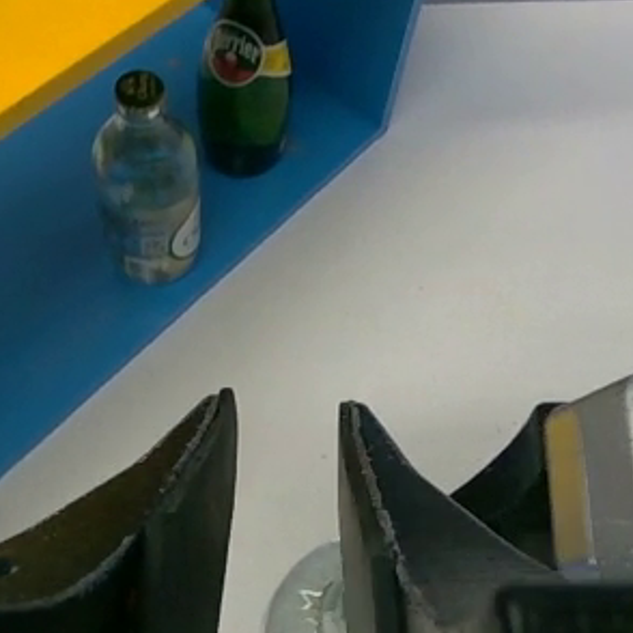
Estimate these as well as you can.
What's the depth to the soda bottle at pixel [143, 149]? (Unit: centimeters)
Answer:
48.5 cm
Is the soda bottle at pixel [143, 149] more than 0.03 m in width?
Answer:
Yes
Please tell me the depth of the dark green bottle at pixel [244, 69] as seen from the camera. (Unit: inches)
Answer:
21.6 in
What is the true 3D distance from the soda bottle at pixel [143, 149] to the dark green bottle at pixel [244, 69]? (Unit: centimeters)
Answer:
10.6 cm
